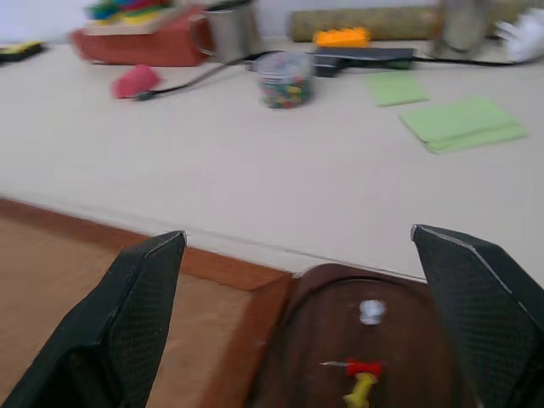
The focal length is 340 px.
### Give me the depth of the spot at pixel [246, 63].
48.1 cm.

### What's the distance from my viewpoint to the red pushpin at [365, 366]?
15.8 cm.

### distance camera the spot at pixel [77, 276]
21.9 cm.

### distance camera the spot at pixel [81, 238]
24.5 cm.

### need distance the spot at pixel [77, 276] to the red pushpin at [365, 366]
18.5 cm.

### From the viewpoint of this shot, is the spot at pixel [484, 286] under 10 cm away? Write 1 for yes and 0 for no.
1

